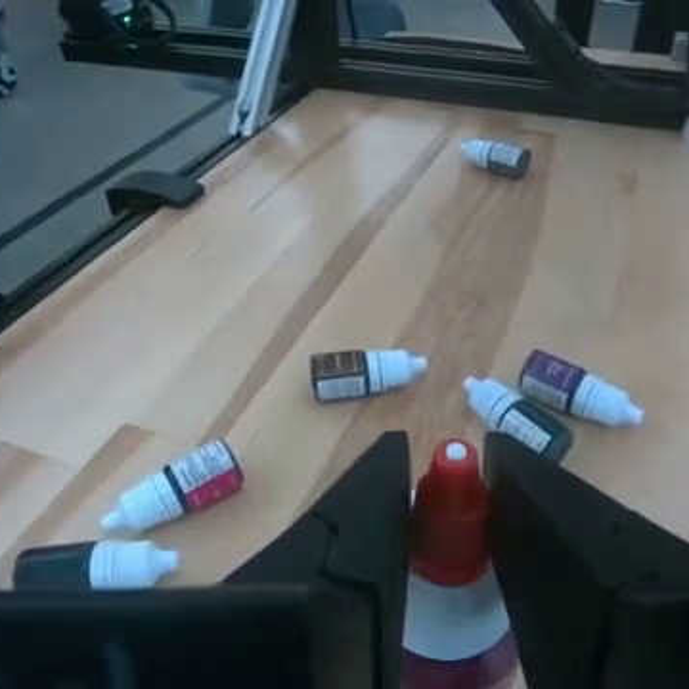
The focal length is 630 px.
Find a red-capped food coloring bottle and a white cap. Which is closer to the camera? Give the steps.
Red-capped food coloring bottle: at (458, 642), depth ~ 10.2 cm
White cap: at (127, 565), depth ~ 19.3 cm
Depths: 10.2 < 19.3
Closer to the camera: red-capped food coloring bottle
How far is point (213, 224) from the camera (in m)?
0.38
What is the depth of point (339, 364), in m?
0.26
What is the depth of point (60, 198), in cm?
210.9
